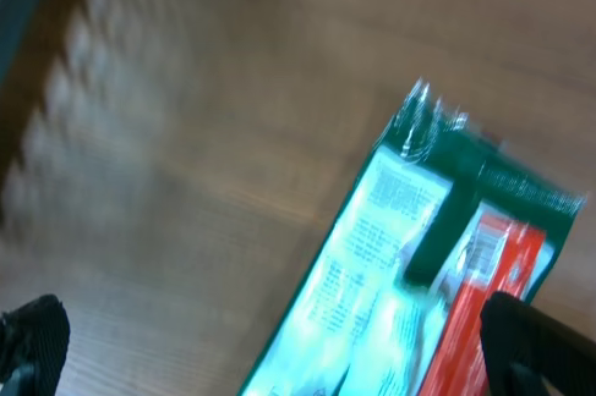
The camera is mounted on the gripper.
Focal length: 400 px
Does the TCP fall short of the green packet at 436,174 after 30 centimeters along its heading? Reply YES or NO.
NO.
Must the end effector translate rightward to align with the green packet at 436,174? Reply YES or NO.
YES.
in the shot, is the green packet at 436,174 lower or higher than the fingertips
Higher.
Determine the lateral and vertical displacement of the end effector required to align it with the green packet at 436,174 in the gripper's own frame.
10.0 centimeters to the right, 3.5 centimeters down.
